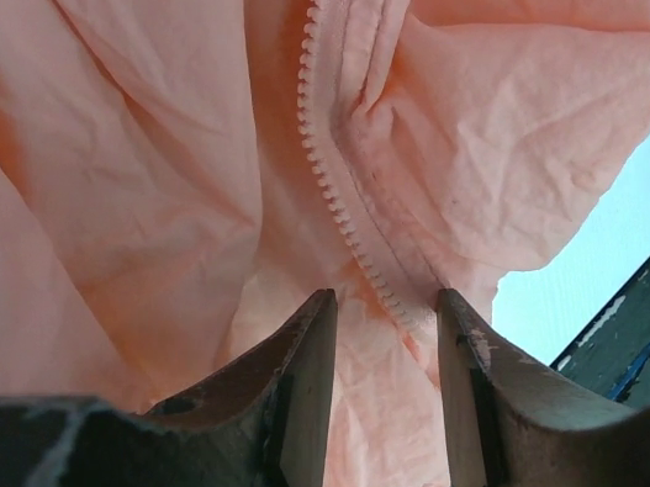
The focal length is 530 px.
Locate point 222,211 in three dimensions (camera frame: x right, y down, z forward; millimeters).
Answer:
(-24, -8, 131)

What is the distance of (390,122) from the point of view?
0.138 metres

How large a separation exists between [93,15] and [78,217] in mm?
40

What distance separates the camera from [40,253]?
105mm

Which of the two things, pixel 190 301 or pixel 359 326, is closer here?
pixel 190 301

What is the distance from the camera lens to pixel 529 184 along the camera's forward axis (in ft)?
0.445

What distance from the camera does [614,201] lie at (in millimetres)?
263

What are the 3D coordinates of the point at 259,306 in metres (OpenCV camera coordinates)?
(-0.017, 0.017, 0.152)

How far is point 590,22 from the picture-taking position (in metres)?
0.122

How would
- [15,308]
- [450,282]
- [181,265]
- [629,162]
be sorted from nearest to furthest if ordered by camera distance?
[15,308] < [181,265] < [450,282] < [629,162]

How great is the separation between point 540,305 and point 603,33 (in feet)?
0.508

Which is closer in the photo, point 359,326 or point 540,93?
point 540,93

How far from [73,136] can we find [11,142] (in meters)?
0.010

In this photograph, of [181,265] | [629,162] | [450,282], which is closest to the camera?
[181,265]

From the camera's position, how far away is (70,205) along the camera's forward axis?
0.115m

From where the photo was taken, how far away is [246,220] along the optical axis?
0.434 ft

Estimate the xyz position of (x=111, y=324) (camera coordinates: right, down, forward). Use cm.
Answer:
(-4.7, 1.8, 12.7)

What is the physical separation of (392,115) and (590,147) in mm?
52

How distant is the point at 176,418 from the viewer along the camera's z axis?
0.229 ft

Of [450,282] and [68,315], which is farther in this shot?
[450,282]

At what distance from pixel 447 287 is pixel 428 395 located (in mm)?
44

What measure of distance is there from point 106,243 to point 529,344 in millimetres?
200

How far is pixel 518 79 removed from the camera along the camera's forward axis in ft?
0.403
